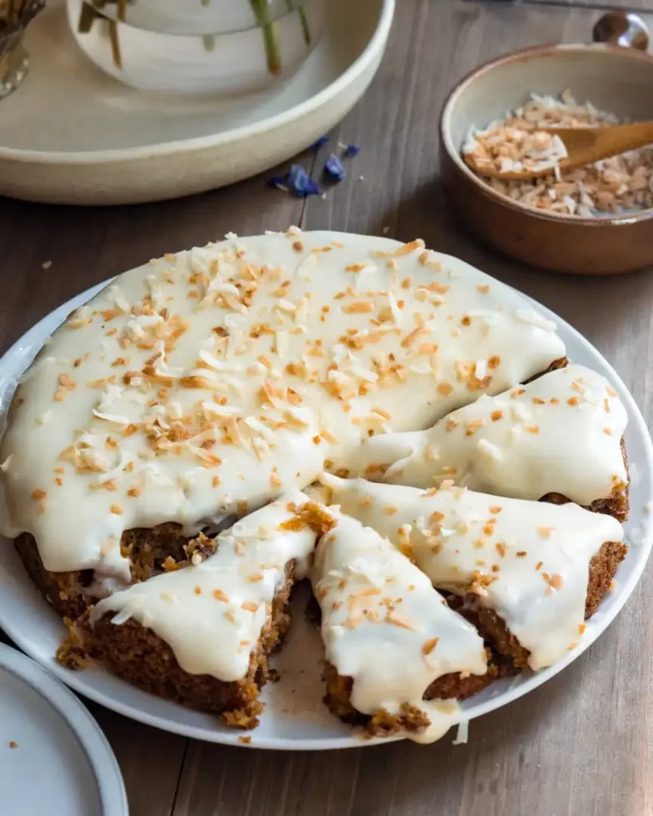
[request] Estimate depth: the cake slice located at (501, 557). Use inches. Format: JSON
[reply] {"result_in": 19.7}
